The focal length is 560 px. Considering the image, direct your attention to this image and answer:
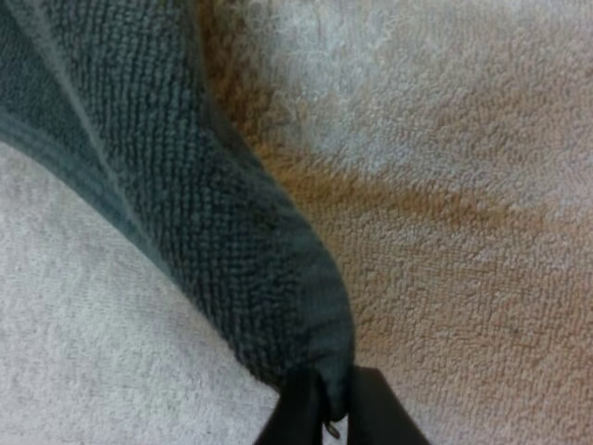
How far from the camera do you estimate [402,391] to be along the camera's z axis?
0.216 meters

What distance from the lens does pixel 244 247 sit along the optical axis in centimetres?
13.8

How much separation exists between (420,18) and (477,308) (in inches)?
4.15

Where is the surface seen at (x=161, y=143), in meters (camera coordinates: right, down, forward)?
(-0.037, -0.023, 0.146)

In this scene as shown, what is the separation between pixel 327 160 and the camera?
0.202m

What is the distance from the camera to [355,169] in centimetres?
20.2

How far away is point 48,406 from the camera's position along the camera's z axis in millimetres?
229

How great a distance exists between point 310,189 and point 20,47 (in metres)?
0.105

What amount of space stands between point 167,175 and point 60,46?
0.161 feet

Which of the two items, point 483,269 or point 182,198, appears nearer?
point 182,198

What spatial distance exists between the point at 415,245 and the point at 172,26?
11.1 centimetres

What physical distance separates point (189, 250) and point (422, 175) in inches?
3.83

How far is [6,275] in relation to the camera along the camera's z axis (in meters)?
0.214

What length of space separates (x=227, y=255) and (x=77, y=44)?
2.83 inches

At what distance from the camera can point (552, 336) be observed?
0.210 meters

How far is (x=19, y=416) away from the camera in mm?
230

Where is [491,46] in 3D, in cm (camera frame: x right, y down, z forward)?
(6.4, -6.3, 19.5)

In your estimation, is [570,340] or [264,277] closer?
[264,277]

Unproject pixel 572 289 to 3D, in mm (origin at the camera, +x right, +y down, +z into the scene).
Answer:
(97, 21, 206)

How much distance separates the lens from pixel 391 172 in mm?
202

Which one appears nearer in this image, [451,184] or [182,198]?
[182,198]
